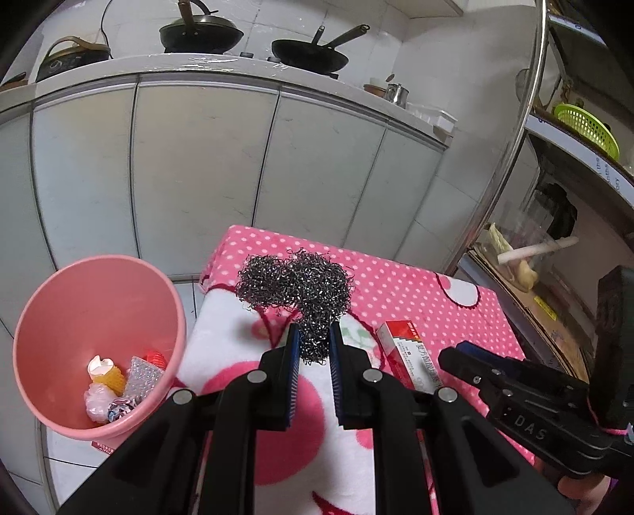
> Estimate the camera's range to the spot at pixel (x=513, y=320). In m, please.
About 0.401 m.
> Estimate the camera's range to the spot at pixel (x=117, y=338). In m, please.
About 0.270 m.
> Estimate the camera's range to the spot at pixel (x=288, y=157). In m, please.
About 0.678 m.
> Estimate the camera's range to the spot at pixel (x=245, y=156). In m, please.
About 0.622 m.
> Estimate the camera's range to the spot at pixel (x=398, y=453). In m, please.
About 0.044 m.
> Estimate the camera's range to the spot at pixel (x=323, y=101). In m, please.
About 0.594 m.
